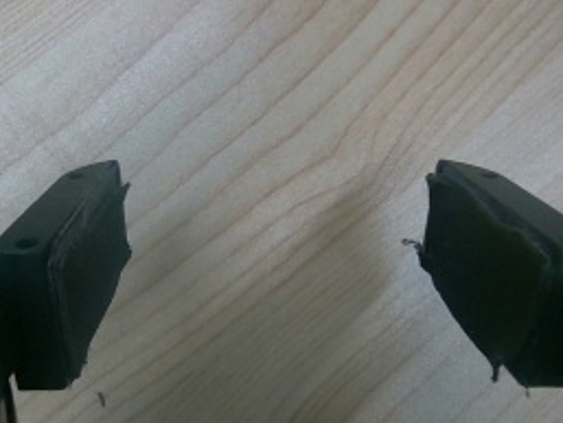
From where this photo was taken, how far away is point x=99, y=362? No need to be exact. 11 cm
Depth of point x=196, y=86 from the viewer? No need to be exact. 12 cm
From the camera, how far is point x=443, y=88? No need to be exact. 13 cm
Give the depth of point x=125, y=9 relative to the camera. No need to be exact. 12 cm
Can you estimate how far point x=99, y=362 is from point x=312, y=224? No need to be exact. 6 cm
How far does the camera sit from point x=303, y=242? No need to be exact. 12 cm
